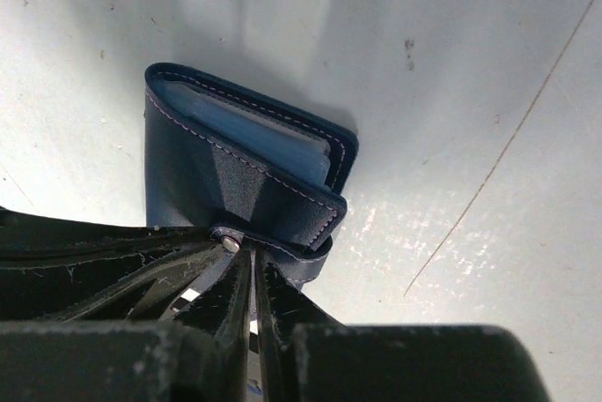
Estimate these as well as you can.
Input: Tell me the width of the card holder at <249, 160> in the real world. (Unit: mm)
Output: about 75 mm
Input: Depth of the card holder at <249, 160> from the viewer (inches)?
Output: about 5 in
